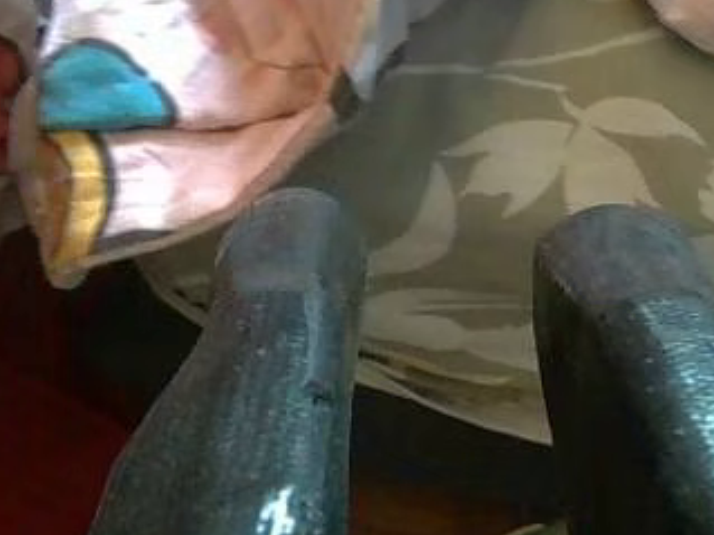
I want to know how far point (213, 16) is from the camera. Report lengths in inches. Depth: 13.0in.
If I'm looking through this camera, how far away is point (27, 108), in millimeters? It's 336mm away.
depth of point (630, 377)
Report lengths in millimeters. That's 67mm.
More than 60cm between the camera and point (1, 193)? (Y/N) N
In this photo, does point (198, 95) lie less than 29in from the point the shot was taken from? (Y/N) Y
